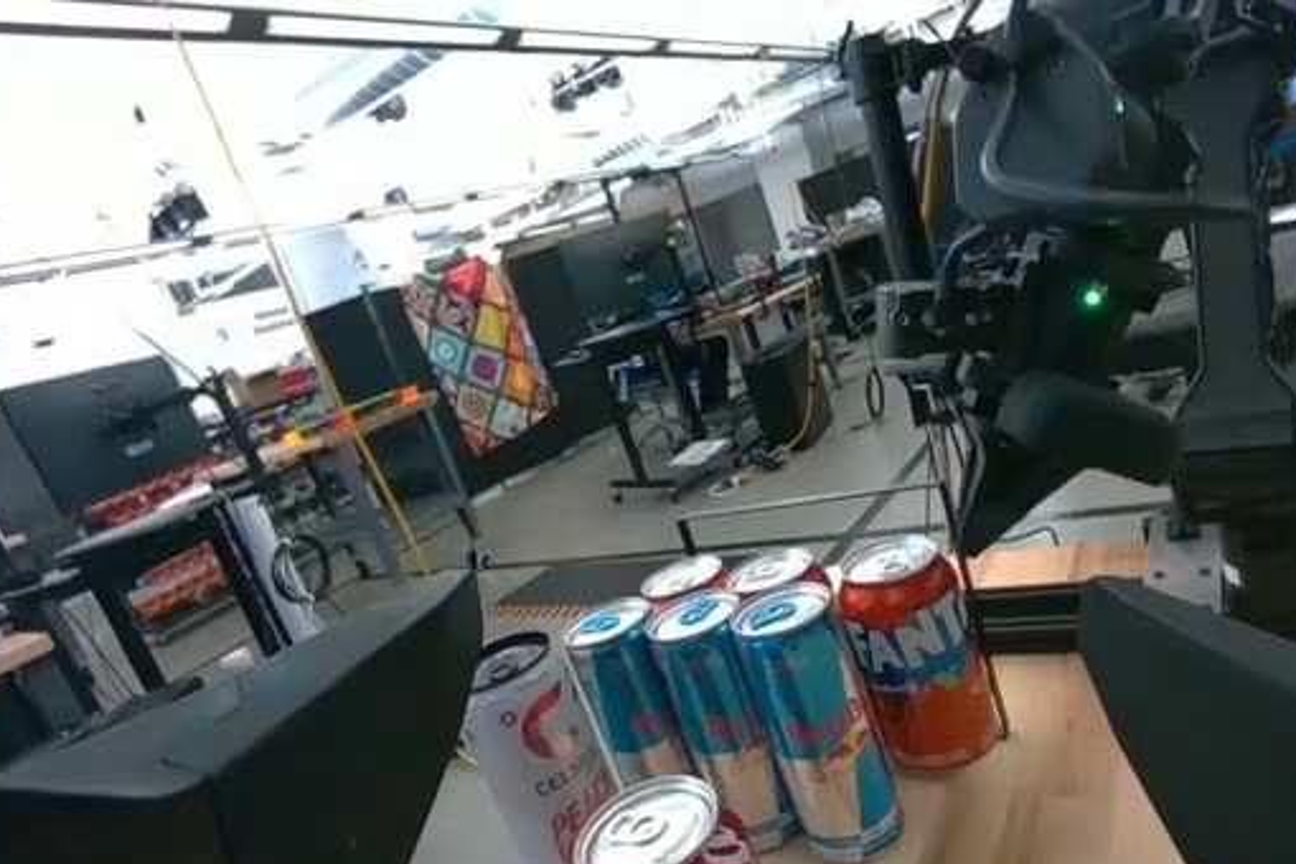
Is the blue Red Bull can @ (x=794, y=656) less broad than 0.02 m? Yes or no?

no

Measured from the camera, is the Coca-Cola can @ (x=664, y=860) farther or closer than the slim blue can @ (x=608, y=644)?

closer

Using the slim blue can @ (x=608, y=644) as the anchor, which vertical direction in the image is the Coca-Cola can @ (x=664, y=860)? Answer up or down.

down

